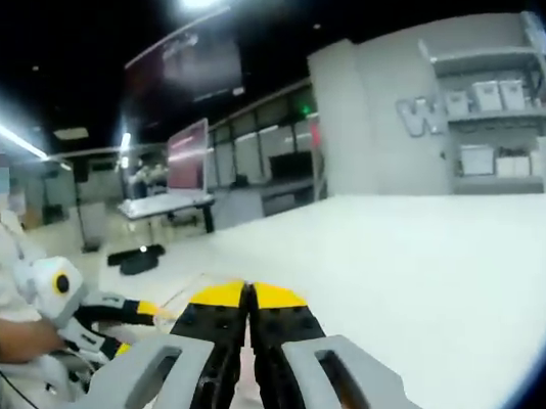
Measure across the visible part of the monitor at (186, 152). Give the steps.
True size ≈ 22.7 cm
Edge pixels: (185, 189), (188, 127)
Apparent size = √((188 - 185)² + (189 - 127)²) = 62 px
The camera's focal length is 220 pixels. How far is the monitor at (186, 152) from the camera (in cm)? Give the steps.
Distance from the camera = focal length · true size / apparent size = 220 · 22.7 / 62 = 80.5 cm
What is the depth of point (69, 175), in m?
2.930
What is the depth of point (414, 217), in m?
0.519
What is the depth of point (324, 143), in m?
2.708
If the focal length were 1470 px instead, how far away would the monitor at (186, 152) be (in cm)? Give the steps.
Distance from the camera = focal length · true size / apparent size = 1470 · 22.7 / 62 = 538.2 cm
